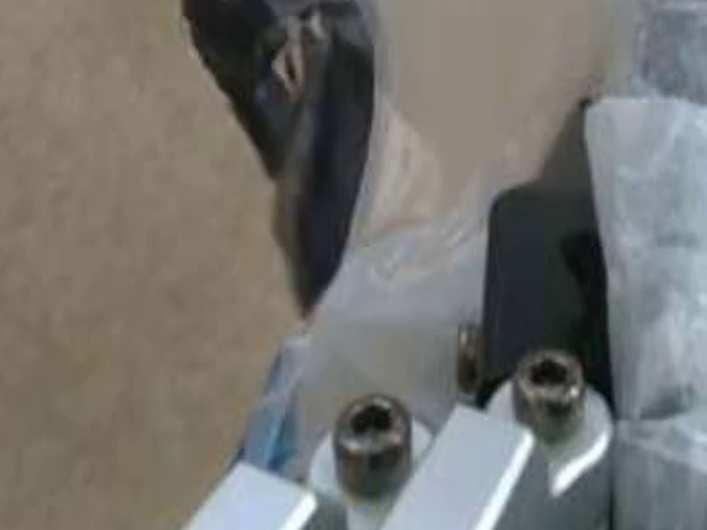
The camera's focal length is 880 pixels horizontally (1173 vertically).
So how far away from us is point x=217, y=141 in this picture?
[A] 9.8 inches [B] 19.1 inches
B
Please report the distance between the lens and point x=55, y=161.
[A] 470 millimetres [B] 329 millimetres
A
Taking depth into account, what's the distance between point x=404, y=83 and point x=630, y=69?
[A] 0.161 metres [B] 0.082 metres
B
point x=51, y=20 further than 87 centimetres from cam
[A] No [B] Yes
A
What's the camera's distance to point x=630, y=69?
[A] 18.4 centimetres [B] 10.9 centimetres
B
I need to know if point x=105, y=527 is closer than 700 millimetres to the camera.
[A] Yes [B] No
A
